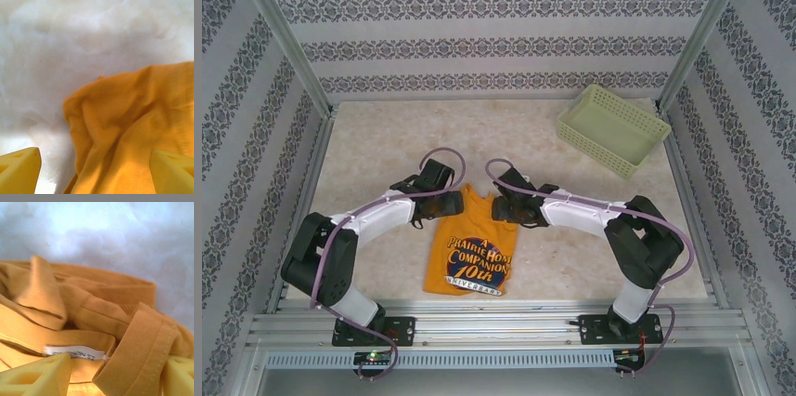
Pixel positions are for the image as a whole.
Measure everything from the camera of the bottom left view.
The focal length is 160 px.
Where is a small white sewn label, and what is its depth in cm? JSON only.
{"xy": [76, 352], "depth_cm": 9.8}
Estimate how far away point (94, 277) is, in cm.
13.1
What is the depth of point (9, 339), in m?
0.097
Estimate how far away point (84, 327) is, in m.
0.103
